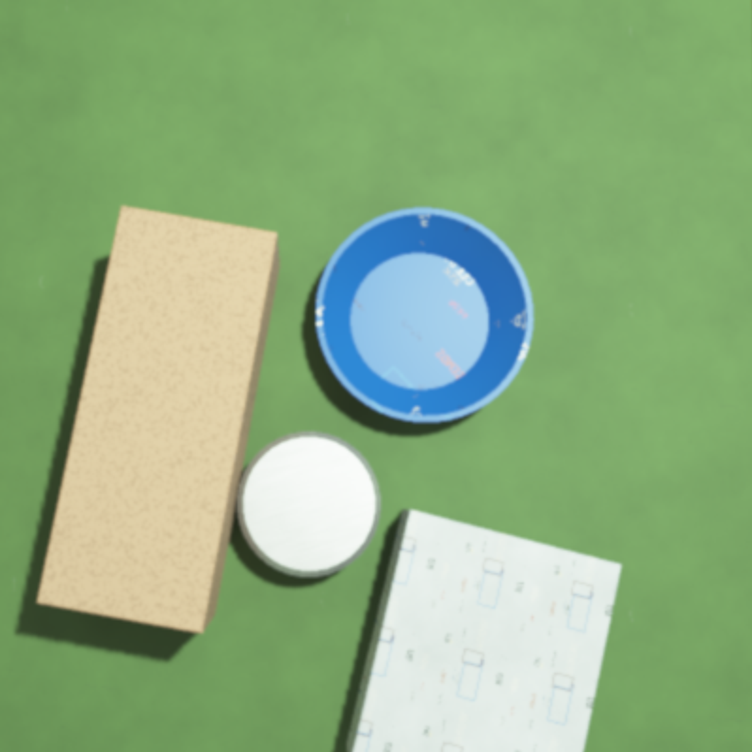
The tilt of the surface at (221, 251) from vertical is 90 degrees.
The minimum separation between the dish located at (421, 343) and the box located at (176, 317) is 2.8 centimeters.
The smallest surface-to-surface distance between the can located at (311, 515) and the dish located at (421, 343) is 2.6 centimeters.
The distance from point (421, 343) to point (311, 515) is 13.0 centimeters.
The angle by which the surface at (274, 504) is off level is 0 degrees.
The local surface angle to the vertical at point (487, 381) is 36 degrees.
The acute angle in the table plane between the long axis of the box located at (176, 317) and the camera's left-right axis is 80 degrees.
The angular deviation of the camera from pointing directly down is 8 degrees.
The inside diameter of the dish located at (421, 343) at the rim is 12.5 centimeters.
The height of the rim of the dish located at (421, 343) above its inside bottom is 2.7 centimeters.
